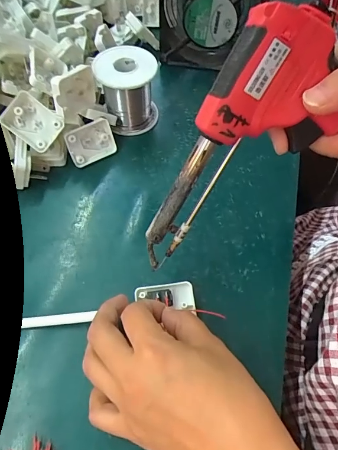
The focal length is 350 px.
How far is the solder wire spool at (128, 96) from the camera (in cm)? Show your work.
Endpoints: (124, 45), (124, 135)
Actual size ≈ 9.9 cm
Size in pixels = 135 - 45 = 90 px
Depth = focal length * actual size / size in pixels = 350 * 9.9 / 90 = 38.5 cm
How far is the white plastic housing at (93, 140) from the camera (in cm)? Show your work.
Endpoints: (68, 152), (112, 133)
Actual size ≈ 5.0 cm
Size in pixels = sqrt((112 - 68)^2 + (152 - 133)^2) = 48 px
Depth = focal length * actual size / size in pixels = 350 * 5.0 / 48 = 36.5 cm
